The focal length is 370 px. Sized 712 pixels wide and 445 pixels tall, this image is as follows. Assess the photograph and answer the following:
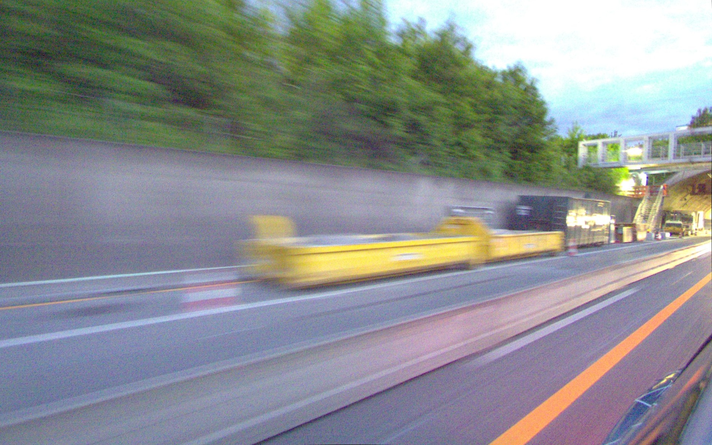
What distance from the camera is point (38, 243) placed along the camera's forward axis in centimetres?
734

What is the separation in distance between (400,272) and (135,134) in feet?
27.4

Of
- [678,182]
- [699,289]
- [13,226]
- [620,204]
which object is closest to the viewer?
[13,226]

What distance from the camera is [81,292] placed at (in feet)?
21.7

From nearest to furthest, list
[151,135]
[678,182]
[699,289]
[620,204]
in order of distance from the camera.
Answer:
[699,289], [151,135], [620,204], [678,182]

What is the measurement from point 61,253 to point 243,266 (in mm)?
3836

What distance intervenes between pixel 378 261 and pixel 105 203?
6.17 meters

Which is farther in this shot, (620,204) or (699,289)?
(620,204)

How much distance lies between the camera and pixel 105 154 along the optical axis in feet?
26.6

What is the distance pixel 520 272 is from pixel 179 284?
871 cm

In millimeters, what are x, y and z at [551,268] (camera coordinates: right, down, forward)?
(6058, 1465, 11135)

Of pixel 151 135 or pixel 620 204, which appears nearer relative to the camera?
pixel 151 135

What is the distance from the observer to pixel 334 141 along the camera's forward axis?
14253 millimetres

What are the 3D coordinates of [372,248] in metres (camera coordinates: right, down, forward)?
(0.47, 0.64, 8.02)

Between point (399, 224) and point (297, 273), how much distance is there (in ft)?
25.8

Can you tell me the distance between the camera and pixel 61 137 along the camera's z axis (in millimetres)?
8849

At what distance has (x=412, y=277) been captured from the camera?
918 cm

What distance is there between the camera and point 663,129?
32.5 metres

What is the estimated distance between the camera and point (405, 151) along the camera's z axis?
17449 mm

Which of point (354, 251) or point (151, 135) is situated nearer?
point (354, 251)

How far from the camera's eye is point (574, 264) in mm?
12292

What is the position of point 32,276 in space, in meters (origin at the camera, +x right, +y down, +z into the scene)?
(-6.18, 1.09, 7.13)

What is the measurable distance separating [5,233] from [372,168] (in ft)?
32.3
